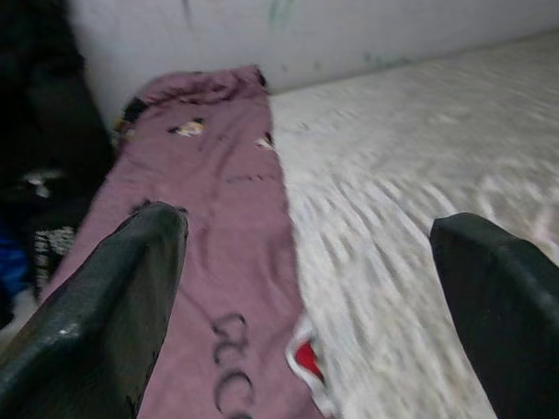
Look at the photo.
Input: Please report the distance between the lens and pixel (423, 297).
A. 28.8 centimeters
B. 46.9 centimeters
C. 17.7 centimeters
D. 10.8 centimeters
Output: B
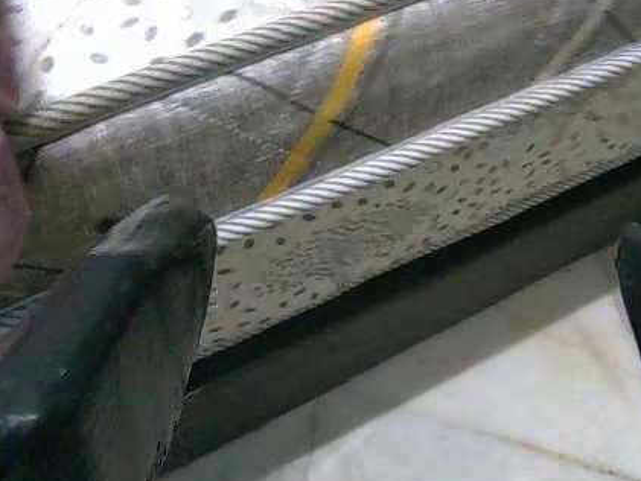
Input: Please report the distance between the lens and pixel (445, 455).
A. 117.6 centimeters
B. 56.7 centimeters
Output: B
